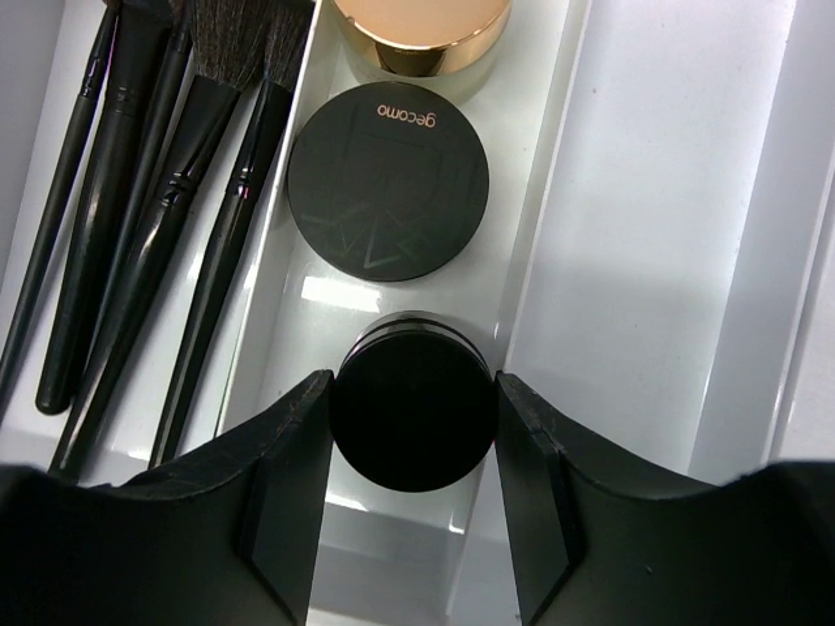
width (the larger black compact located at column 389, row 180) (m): 0.06
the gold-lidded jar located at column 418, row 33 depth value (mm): 140
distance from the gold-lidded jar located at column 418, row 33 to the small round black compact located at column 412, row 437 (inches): 4
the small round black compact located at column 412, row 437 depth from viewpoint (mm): 137
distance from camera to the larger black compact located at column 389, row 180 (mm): 157
